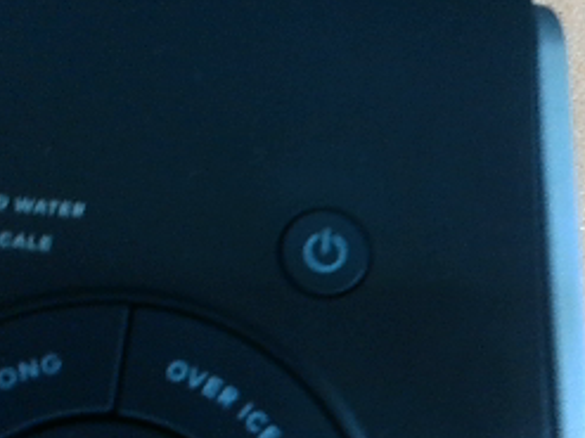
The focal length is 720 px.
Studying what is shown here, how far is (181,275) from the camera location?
0.306 ft

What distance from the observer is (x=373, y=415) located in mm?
90

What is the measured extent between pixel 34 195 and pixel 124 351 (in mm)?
24

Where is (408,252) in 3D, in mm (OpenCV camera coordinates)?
(16, 4, 97)

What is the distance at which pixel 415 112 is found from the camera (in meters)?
0.10

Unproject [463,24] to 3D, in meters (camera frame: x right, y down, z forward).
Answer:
(0.026, -0.030, 0.109)

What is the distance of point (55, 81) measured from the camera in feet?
0.33

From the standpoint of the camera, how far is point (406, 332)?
3.68 inches

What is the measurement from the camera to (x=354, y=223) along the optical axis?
3.83 inches

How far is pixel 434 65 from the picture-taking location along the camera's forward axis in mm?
106

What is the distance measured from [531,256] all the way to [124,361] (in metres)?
0.06

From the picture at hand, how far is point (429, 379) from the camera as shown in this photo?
9.2 centimetres

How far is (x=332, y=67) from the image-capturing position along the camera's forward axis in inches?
4.12

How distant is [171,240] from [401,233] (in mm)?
30

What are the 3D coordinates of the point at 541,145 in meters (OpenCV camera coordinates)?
(0.036, -0.011, 0.104)

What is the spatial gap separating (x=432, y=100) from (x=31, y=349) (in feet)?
0.20
